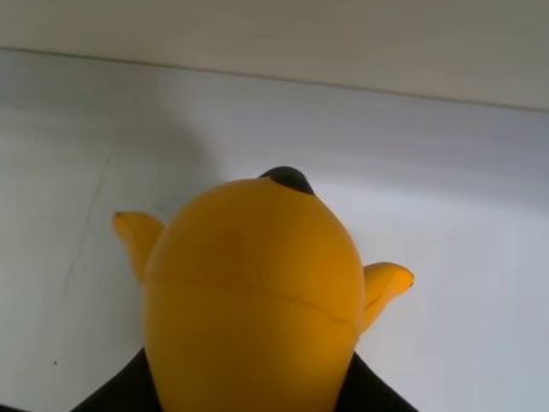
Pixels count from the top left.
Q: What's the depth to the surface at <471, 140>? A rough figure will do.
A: ~21 centimeters
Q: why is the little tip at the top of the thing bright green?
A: it isn't green, the tip at the top is black.
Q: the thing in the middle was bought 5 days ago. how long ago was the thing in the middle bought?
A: 5 days ago
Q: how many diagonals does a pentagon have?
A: a pentagon has five diagonals.
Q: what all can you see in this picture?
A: there's an orange-yellow toy-like thing with a dark tip and two side flaps, dark gripper-like parts beside it, a pale surface and a beige strip along the top.
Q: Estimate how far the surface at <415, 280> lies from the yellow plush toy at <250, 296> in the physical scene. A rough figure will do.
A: ~13 centimeters
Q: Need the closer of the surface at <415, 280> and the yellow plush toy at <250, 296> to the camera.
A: the yellow plush toy at <250, 296>
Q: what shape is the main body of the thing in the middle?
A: it's rounded, kind of like an egg or a dome.
